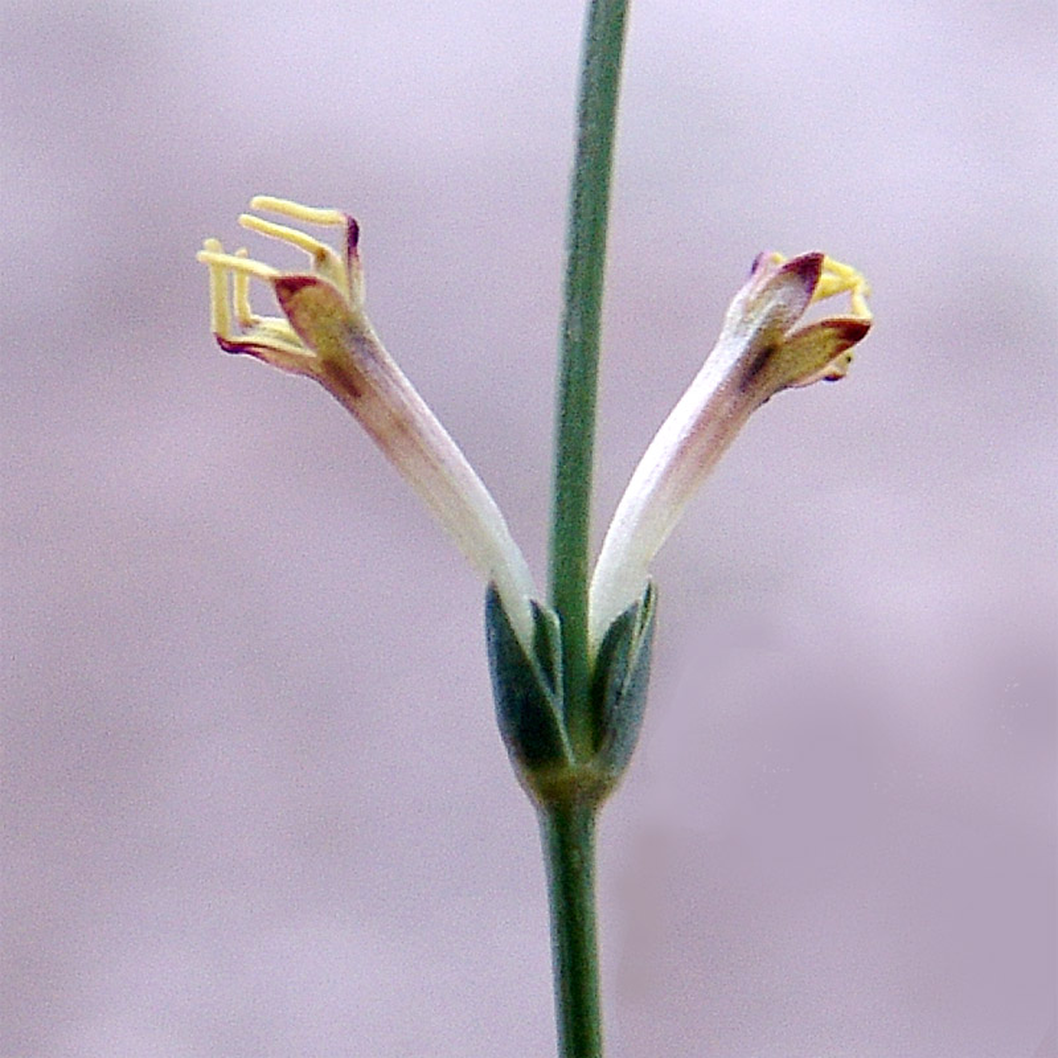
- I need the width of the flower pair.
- 0.015 m.
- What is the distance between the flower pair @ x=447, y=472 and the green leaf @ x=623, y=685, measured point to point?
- 0.008 m.
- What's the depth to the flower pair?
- 0.060 m.
